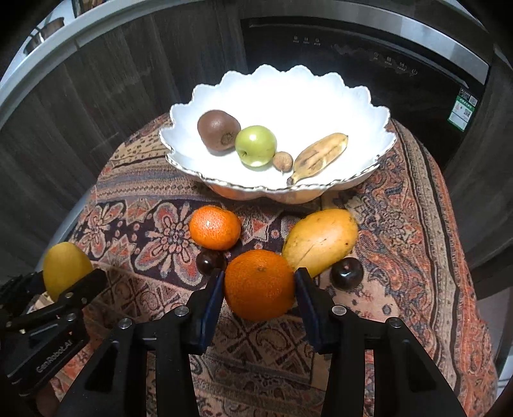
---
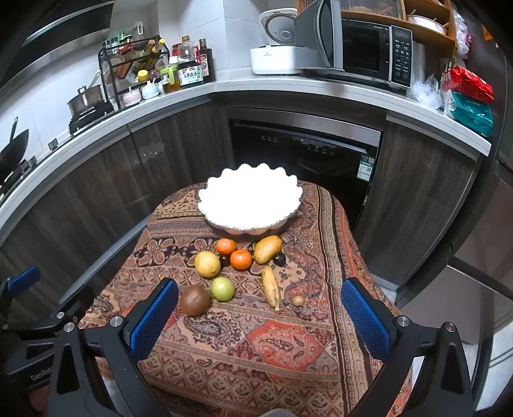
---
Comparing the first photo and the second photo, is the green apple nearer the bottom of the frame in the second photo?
yes
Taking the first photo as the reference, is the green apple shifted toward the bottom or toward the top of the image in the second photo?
toward the bottom
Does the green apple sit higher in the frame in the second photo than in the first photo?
no
